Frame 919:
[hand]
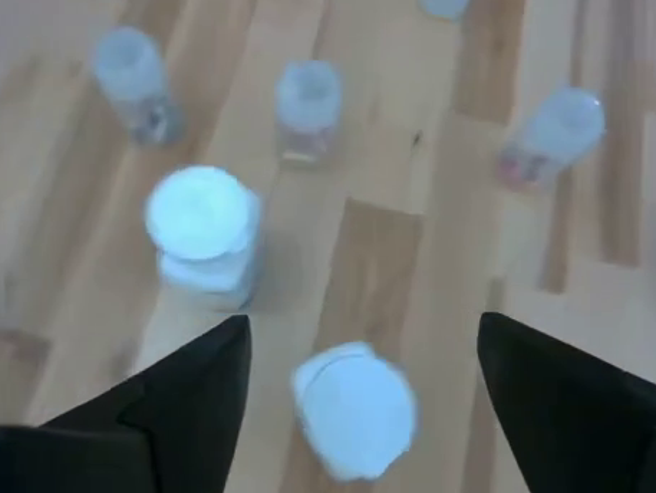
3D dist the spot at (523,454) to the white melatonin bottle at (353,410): 3.1in
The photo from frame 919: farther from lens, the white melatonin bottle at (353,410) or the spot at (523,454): The white melatonin bottle at (353,410)
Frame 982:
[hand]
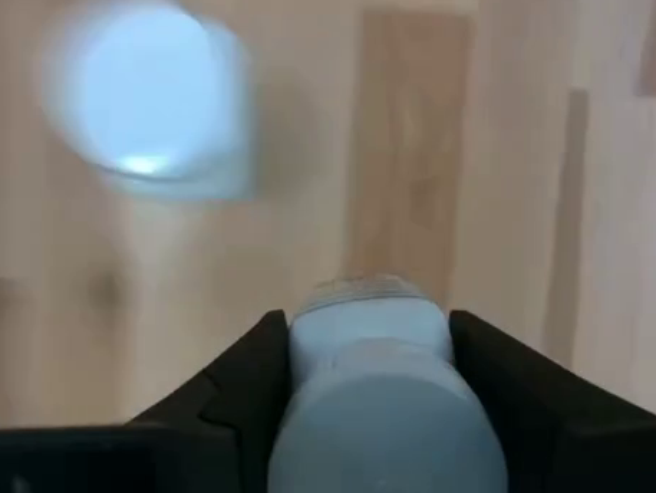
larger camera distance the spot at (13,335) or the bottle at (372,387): The spot at (13,335)
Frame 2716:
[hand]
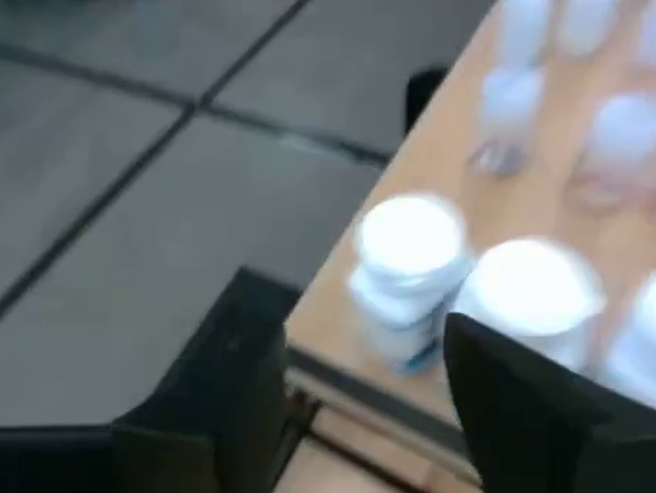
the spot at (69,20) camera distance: 101.3in
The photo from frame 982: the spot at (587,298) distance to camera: 8.1in
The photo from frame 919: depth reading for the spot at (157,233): 6.9in
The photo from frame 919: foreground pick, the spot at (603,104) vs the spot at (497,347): The spot at (497,347)
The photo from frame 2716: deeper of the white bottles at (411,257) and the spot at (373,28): The spot at (373,28)
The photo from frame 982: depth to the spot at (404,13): 7.4in
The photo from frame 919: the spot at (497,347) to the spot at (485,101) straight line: 9.6in
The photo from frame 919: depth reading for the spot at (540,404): 3.2in
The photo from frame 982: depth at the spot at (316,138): 7.5in
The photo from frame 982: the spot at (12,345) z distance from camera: 7.4in
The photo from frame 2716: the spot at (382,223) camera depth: 7.4in
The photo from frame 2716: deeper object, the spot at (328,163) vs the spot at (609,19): The spot at (328,163)
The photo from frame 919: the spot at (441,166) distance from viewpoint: 11.3in
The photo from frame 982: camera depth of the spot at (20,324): 7.4in
